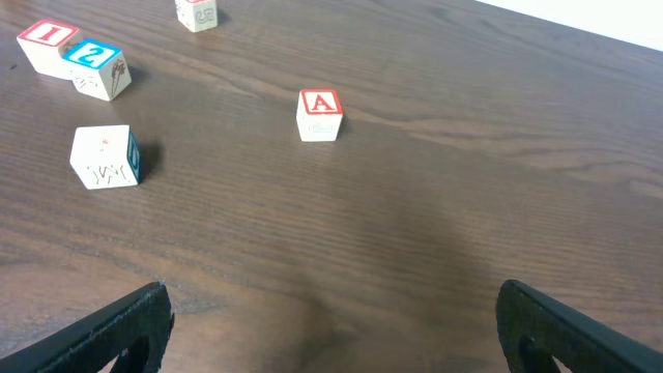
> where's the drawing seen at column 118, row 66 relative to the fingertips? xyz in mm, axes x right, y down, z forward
(-164, -127, 166)
